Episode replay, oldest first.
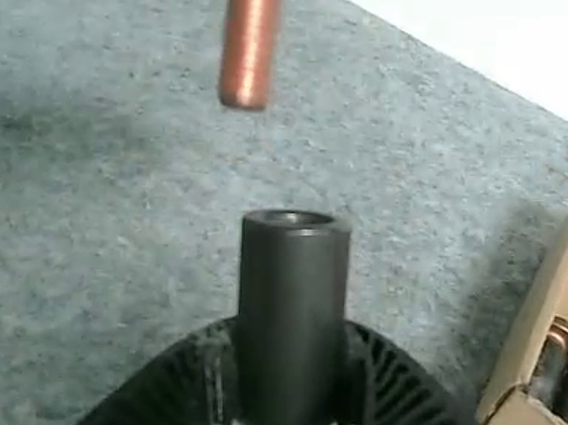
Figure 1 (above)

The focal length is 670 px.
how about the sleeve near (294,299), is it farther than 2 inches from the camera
yes
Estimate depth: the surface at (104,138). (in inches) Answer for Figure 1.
12.5
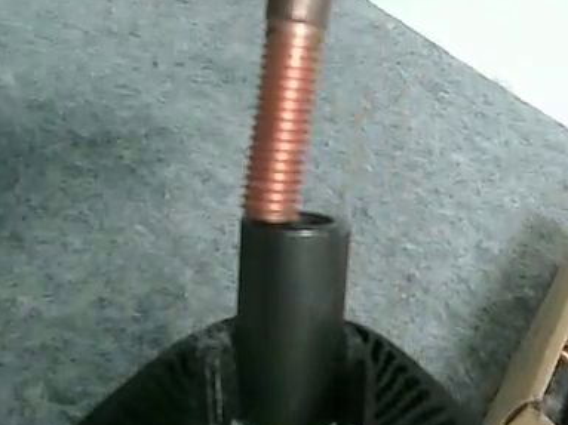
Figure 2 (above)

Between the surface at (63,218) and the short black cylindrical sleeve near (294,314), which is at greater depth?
surface at (63,218)
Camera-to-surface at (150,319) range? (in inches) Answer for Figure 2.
9.5
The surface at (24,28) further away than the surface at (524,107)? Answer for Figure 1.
no
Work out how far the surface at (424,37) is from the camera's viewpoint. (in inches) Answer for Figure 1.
19.3
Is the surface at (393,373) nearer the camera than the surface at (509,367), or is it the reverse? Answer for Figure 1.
surface at (393,373)
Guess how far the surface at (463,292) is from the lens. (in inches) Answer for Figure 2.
11.7
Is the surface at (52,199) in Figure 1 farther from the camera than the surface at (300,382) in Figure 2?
yes
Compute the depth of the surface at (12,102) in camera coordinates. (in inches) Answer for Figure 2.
12.0
